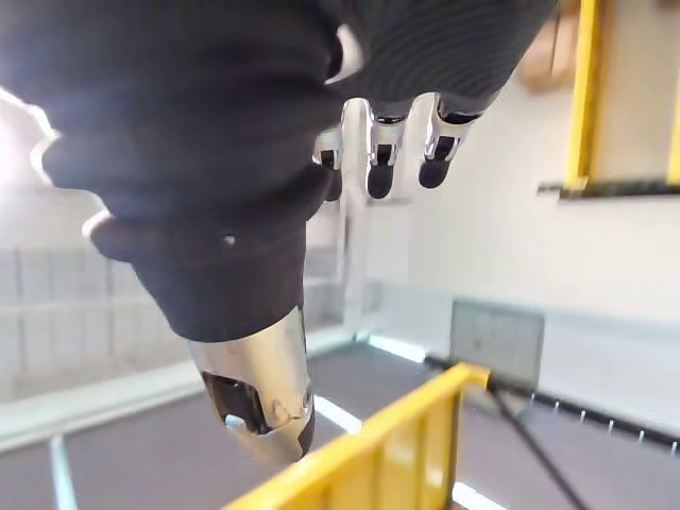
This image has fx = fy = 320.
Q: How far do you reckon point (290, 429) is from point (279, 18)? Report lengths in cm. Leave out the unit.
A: 8.1
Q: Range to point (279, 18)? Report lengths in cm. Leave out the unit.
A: 4.3
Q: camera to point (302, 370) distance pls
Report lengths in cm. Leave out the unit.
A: 8.1
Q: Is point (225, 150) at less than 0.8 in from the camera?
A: no
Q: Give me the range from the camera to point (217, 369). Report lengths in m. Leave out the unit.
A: 0.068
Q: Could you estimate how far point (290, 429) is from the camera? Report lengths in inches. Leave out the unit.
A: 3.1
